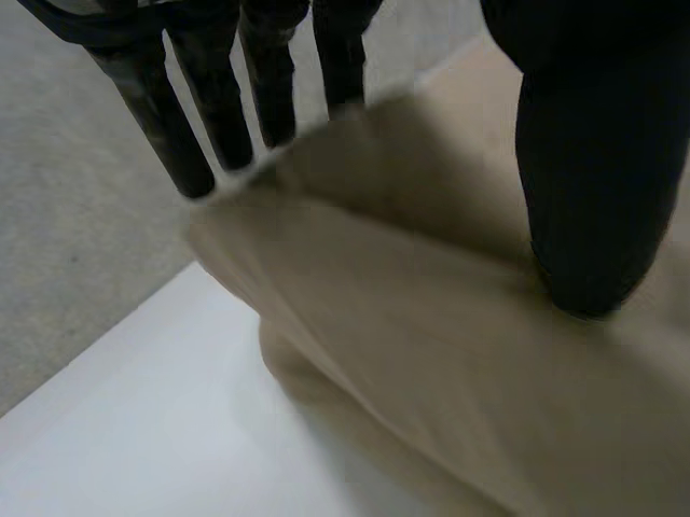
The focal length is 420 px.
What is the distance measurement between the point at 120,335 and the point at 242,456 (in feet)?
1.038

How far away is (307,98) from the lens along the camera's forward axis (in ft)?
2.146

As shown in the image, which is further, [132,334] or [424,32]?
[424,32]

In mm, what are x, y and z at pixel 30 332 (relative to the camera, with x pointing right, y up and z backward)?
(-403, -90, -536)

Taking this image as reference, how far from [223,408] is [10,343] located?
358 mm

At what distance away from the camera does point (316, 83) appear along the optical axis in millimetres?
655

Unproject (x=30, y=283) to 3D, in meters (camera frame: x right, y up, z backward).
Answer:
(-0.396, -0.027, -0.527)

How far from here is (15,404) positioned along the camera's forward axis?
540 mm

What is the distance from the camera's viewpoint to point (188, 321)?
492 millimetres

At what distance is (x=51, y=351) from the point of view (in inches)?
21.67

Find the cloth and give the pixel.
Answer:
[432,355]

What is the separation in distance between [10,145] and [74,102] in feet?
0.289

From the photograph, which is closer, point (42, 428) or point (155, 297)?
point (42, 428)

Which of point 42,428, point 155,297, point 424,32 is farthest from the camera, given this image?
point 424,32

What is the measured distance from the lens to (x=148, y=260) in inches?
23.12

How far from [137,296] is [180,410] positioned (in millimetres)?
265

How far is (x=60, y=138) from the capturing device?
1.687 feet

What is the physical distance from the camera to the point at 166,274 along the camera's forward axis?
0.601m
